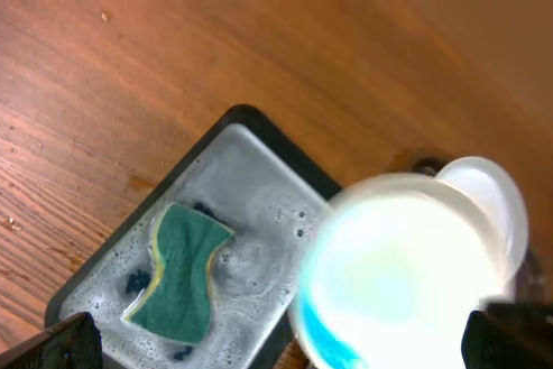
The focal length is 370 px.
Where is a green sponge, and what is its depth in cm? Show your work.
Position in the image: (171, 312)
Endpoints: (162, 337), (200, 214)
Size in pixels = √((200 - 162)² + (337 - 214)²) = 129 px
True size ≈ 11.9 cm
Depth = focal length × true size / size in pixels = 370 × 11.9 / 129 = 34.1 cm
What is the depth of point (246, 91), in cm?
41.6
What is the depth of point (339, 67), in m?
0.478
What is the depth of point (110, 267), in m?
0.324
